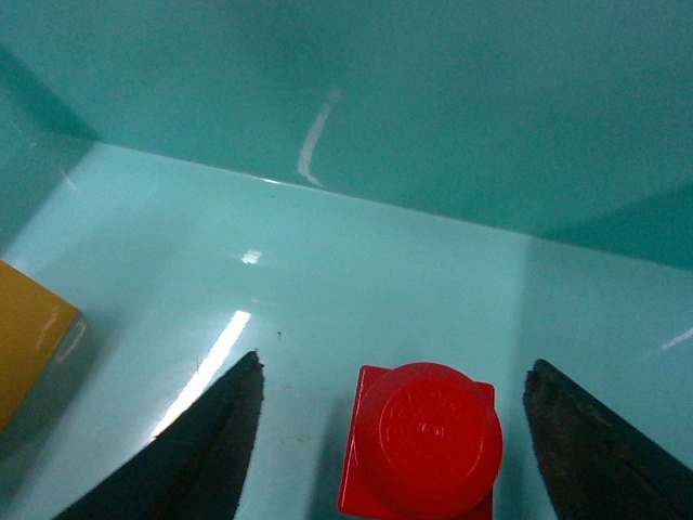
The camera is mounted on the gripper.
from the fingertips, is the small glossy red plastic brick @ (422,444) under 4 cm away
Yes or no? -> yes
